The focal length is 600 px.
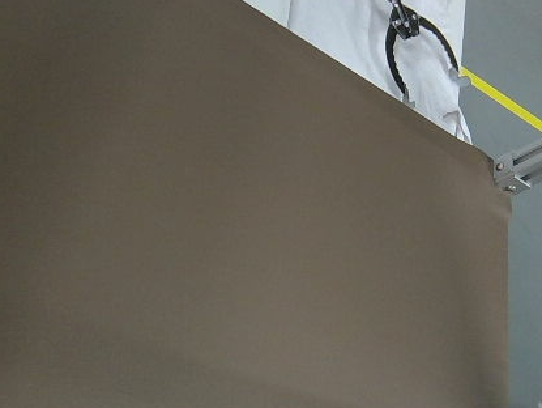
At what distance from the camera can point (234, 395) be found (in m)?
0.409

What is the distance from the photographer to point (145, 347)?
38.9 centimetres

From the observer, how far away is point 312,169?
52.5 cm

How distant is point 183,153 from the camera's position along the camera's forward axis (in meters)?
0.458

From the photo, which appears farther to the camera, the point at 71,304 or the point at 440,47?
the point at 440,47

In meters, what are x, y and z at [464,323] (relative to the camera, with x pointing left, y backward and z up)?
(-0.182, -0.565, -0.112)

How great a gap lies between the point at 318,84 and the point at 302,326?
0.762ft

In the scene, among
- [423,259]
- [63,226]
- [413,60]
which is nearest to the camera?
[63,226]

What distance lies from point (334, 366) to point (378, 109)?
0.265m

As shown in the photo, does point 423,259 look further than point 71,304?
Yes

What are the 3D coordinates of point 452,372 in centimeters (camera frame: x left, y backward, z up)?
(-16.2, -53.6, -15.0)

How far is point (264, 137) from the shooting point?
50.7 centimetres

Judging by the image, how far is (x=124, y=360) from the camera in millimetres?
379

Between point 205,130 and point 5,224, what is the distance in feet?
0.556

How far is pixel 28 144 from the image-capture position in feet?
1.296

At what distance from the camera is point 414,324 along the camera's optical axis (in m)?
0.529

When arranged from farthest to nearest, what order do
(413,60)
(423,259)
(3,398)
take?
(413,60), (423,259), (3,398)

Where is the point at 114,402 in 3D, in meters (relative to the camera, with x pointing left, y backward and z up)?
(0.095, -0.366, -0.120)

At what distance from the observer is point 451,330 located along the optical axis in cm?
55.3

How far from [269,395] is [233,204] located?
0.470ft

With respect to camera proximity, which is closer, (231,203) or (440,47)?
(231,203)

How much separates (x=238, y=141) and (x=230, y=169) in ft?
0.090

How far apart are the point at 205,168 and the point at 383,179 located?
18.9 centimetres
